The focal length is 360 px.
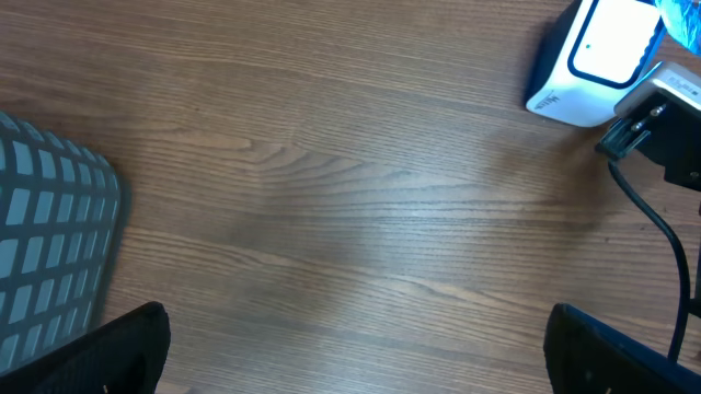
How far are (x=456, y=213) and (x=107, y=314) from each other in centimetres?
41.0

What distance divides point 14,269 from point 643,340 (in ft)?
1.990

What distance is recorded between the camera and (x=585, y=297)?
0.409 m

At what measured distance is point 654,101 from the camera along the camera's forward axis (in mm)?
247

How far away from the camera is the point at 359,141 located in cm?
41.3

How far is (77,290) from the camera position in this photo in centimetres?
33.1

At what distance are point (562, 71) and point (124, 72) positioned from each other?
1.584ft

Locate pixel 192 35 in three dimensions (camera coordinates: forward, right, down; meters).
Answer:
(0.416, -0.189, -0.192)

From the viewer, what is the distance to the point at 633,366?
0.210ft

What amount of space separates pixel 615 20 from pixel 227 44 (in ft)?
1.349

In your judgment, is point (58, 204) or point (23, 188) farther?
point (58, 204)

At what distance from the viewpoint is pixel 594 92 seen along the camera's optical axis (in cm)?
36.0

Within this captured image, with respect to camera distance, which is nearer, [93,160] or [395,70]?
[93,160]

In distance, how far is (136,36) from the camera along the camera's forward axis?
41.4 centimetres

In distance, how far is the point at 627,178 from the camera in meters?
0.419

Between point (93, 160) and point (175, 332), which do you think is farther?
point (175, 332)

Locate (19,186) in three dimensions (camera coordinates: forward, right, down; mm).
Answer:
(235, -222, -8)
